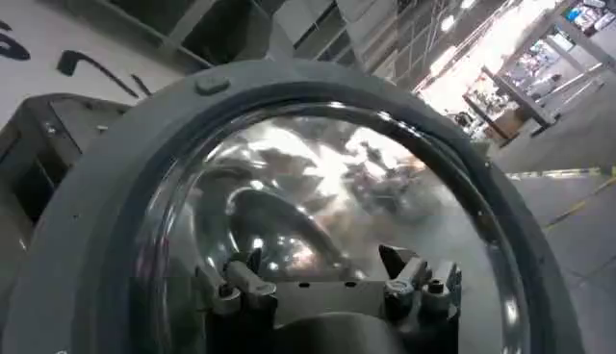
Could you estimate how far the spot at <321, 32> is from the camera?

650.9 centimetres

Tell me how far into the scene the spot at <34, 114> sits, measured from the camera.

41.3 centimetres

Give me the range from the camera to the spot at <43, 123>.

41.3 centimetres

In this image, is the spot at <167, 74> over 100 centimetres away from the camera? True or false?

true

